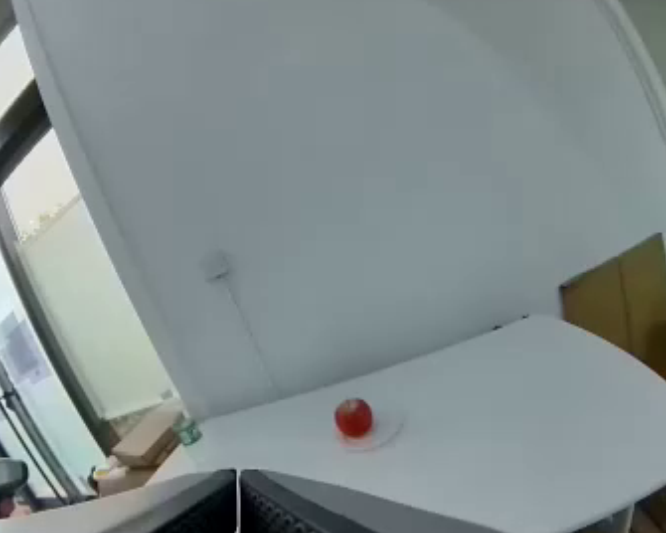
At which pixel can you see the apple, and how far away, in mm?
[354, 416], 562 mm

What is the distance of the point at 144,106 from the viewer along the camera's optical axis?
2.939 ft

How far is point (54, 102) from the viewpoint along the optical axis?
2.772 ft

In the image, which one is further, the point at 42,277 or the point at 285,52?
the point at 42,277

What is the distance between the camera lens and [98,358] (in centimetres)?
123.9

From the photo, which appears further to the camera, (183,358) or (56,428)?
(56,428)

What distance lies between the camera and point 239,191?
932 mm

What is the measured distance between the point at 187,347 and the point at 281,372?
0.35 meters

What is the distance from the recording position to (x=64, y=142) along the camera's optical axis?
2.815 feet

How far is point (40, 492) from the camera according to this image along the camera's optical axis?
1210mm

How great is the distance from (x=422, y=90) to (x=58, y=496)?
318.1 cm

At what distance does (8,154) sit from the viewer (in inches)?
43.81

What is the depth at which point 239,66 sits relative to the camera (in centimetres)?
90.6

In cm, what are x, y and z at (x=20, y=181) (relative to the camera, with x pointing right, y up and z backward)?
(-181.1, 62.8, -119.6)

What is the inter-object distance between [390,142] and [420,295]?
473mm

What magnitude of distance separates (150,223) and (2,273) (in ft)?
4.60

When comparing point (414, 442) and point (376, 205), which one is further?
point (376, 205)

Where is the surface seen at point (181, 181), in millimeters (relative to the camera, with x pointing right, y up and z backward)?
(-487, 302, -921)
